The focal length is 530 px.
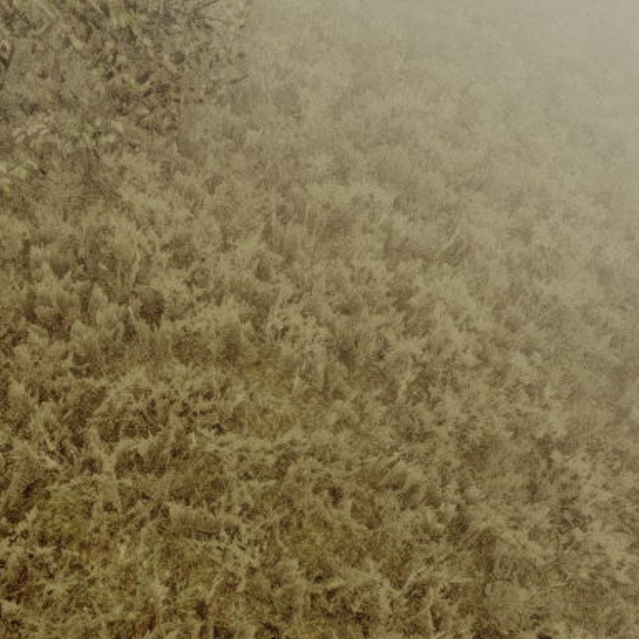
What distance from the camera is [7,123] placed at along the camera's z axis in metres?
5.40

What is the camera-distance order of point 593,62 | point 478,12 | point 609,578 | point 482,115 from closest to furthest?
point 609,578 < point 482,115 < point 478,12 < point 593,62

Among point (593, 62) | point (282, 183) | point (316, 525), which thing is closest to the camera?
point (316, 525)

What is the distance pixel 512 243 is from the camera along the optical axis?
21.9 feet

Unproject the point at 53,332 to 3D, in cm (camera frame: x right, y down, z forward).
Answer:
(-220, 13, 446)

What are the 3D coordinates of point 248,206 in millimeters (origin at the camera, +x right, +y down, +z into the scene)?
(-717, -1110, 5532)

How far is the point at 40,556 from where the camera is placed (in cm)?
339

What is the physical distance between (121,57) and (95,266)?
1.96 metres

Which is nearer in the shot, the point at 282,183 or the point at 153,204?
the point at 153,204

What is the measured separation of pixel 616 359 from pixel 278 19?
6.57 metres

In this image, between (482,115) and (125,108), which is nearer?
(125,108)

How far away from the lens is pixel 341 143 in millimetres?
6870

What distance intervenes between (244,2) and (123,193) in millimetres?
2575

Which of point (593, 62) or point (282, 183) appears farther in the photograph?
point (593, 62)

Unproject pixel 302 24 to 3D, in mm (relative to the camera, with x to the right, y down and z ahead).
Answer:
(-250, -4577, 8866)

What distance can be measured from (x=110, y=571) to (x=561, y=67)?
36.6 ft

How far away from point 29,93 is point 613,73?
11.0 m

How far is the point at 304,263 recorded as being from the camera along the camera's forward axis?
565cm

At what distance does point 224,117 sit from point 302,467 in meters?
4.46

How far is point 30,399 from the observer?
380 centimetres

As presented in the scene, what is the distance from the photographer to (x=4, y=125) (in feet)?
17.6

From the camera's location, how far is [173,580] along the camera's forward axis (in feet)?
11.5

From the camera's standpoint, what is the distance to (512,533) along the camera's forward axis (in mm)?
3877
